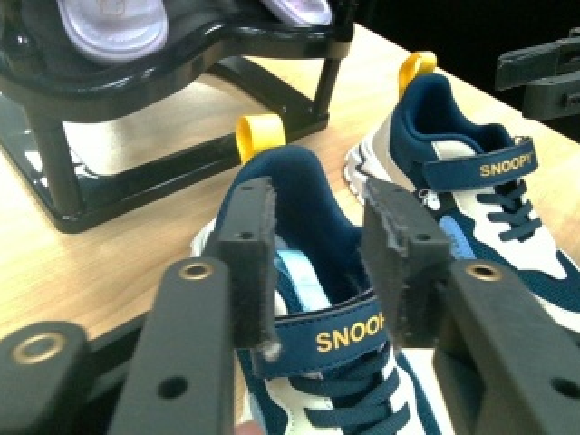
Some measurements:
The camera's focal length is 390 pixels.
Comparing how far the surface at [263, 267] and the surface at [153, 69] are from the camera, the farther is the surface at [153, 69].
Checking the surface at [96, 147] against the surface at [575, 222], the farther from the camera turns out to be the surface at [575, 222].
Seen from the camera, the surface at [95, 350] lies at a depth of 6.7 centimeters.
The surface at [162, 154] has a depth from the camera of 32.7 centimeters.
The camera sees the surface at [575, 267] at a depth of 25.2 centimeters.
